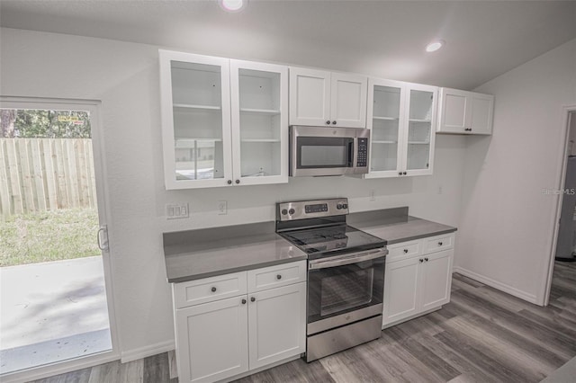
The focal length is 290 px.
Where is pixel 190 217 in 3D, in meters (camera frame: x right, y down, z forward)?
(-0.78, 0.20, 2.33)

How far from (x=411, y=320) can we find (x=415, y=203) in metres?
1.29

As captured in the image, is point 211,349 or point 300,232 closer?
point 211,349

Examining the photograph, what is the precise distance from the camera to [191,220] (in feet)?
7.66

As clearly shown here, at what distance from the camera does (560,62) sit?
2.80 metres

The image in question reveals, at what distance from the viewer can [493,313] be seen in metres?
2.97

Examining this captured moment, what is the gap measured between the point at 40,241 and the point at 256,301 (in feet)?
5.22

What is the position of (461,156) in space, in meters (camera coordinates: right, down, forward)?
(2.18, -0.44, 3.68)

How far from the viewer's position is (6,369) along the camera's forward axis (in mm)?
2064

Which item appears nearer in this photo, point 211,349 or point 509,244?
point 211,349

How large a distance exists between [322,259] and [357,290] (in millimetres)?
494

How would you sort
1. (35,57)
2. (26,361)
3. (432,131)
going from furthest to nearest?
(432,131) → (26,361) → (35,57)

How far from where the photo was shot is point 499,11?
213cm

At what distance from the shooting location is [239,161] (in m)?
2.12

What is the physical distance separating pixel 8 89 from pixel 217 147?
1.28 m

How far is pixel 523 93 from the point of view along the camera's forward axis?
121 inches

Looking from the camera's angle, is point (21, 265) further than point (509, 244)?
No

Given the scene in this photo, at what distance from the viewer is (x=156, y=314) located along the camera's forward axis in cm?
233

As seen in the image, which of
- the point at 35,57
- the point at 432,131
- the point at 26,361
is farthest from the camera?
the point at 432,131

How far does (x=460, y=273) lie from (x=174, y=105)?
3954mm

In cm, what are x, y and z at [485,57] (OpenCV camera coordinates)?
(189, -129, 280)

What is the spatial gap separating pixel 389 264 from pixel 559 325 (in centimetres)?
181

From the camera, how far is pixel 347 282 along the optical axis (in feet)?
7.52
